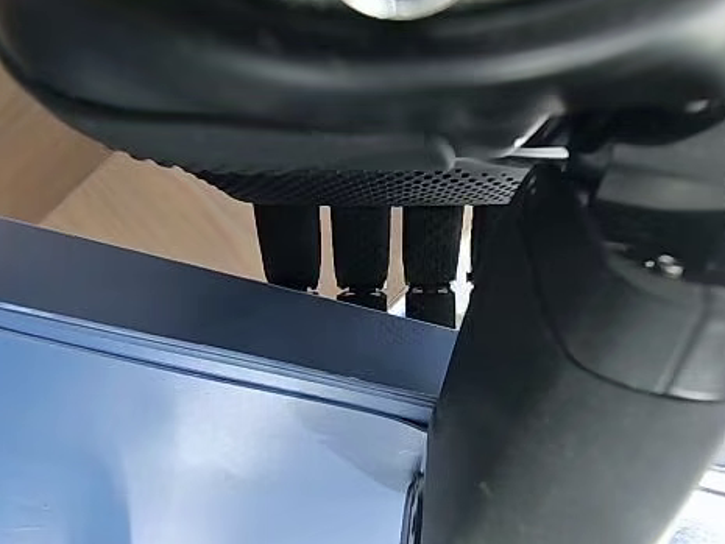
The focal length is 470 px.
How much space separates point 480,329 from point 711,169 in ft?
0.12

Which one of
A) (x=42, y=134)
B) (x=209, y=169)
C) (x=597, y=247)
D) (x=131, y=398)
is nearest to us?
(x=597, y=247)

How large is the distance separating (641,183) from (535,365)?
2.6cm

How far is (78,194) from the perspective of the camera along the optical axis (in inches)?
23.52

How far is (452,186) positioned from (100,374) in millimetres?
79

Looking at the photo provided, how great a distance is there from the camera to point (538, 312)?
0.06 m

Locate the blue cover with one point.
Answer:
(109, 473)

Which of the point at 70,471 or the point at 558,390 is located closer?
the point at 558,390

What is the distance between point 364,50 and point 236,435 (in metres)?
0.08

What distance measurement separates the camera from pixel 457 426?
7.8 cm

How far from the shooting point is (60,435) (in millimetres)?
110

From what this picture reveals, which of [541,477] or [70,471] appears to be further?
[70,471]

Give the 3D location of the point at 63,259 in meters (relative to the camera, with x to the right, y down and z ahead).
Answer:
(-0.061, -0.002, 0.101)

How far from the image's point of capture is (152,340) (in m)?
0.09

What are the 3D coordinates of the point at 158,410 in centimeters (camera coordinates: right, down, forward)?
(-4.2, 2.9, 10.1)

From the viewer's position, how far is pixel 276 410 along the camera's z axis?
97mm

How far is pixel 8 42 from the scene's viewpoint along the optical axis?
56 millimetres

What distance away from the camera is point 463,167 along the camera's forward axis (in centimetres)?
8.2
